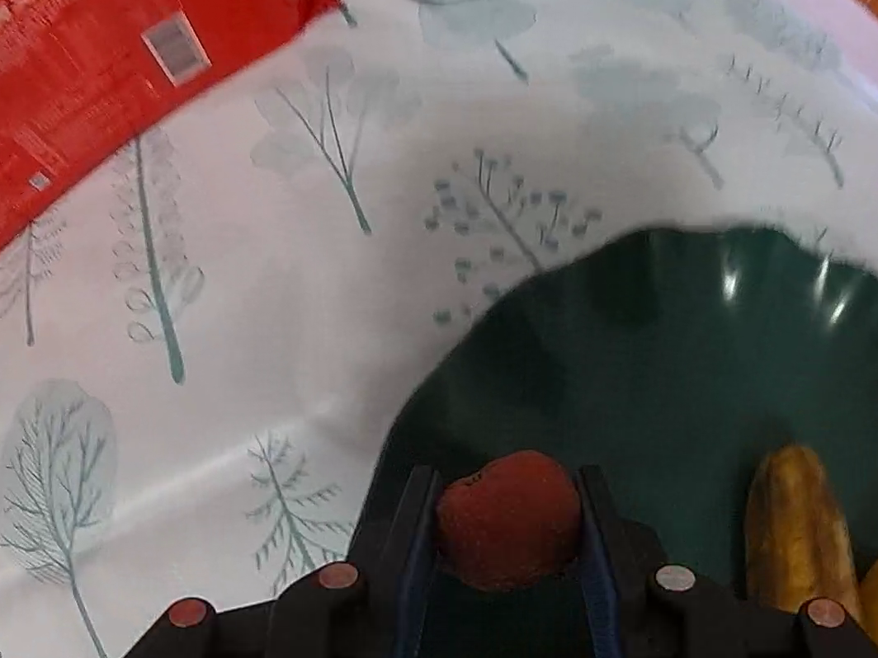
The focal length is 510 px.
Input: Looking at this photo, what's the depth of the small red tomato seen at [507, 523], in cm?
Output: about 9.6 cm
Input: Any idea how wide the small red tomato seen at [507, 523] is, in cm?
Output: about 3.1 cm
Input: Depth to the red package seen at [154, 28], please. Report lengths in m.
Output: about 0.152 m
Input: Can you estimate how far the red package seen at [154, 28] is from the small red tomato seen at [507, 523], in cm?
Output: about 24.3 cm
